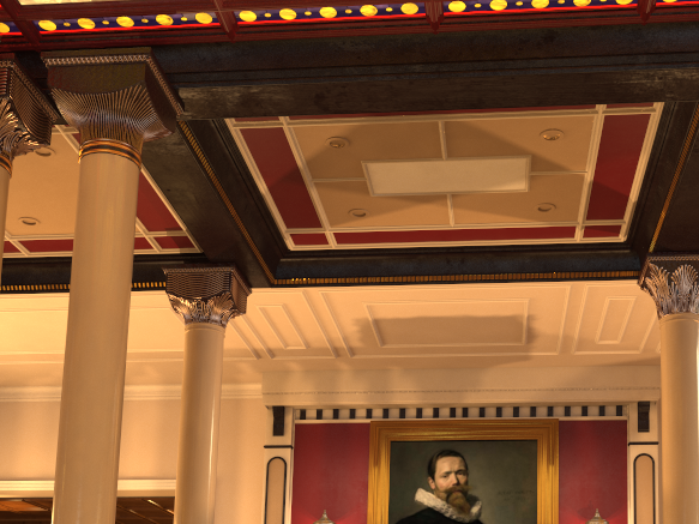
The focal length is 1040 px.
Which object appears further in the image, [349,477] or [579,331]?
[349,477]

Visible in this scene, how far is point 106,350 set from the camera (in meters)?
6.21

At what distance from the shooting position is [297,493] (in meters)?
13.9

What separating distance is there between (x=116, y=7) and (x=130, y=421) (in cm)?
903

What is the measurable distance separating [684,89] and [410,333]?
20.4 ft

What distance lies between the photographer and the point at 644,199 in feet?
28.8

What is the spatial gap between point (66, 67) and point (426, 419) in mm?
8356

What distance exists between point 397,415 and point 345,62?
7.94 metres

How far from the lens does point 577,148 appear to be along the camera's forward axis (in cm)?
817

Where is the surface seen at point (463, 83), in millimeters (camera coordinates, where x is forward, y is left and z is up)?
(6874, -693, 1072)

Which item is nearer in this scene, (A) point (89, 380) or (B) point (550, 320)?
(A) point (89, 380)

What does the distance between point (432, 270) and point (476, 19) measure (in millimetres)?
3534

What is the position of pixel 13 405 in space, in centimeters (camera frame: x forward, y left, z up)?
(1522, 480, -206)

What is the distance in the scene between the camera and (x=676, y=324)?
29.5 feet

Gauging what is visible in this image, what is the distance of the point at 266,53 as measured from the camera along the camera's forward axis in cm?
700

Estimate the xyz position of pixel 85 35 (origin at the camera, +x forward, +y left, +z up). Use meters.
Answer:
(7.10, 1.65, 1.35)

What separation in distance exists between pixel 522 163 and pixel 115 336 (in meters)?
3.64

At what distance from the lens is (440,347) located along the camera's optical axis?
13004 millimetres

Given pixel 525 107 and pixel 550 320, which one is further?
pixel 550 320

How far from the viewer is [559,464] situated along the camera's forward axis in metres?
13.5

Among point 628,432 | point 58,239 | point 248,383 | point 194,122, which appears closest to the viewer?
point 194,122

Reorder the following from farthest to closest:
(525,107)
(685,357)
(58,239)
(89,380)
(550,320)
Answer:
1. (550,320)
2. (58,239)
3. (685,357)
4. (525,107)
5. (89,380)

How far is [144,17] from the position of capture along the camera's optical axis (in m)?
6.92
